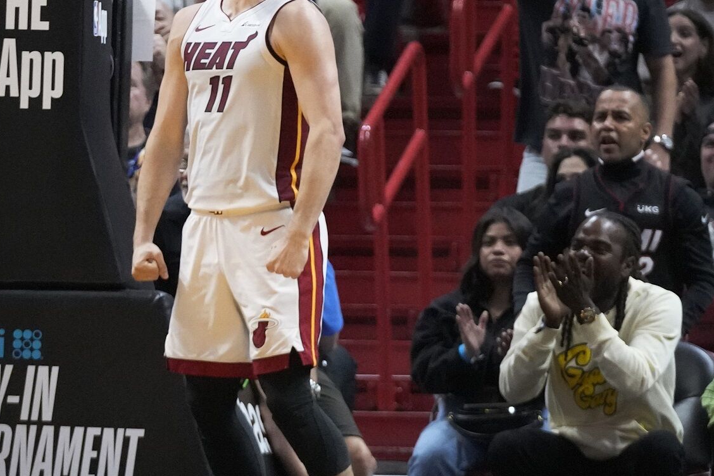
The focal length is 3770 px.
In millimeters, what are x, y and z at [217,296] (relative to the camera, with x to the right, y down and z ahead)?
(-421, 177, 11360)

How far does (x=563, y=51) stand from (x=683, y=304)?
3.54 metres

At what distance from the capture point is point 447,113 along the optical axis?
22941mm

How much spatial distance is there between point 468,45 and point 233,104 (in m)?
9.42

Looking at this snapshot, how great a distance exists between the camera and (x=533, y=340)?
14.2 metres

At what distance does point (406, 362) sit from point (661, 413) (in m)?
5.67

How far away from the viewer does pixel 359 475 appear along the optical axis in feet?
49.6

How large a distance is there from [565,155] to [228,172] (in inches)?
219

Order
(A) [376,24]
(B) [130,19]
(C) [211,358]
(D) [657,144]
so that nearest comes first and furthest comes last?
(C) [211,358] < (B) [130,19] < (D) [657,144] < (A) [376,24]

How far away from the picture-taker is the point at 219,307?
11337 mm

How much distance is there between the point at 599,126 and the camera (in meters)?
15.8

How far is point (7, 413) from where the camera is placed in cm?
1239

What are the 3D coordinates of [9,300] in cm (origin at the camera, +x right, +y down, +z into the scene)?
(-115, 21, 1248)

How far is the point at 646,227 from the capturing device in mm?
15711

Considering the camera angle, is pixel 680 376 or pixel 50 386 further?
pixel 680 376

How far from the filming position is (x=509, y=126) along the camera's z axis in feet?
71.9

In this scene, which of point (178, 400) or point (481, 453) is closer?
point (178, 400)

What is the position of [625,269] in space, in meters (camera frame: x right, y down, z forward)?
(1.03, 0.12, 14.50)

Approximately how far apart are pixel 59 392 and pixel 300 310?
141 centimetres

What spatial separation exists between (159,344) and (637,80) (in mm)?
6898

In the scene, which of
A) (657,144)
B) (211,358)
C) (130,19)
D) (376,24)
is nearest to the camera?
(211,358)

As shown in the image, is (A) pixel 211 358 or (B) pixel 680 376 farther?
(B) pixel 680 376

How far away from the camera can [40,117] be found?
12559 mm
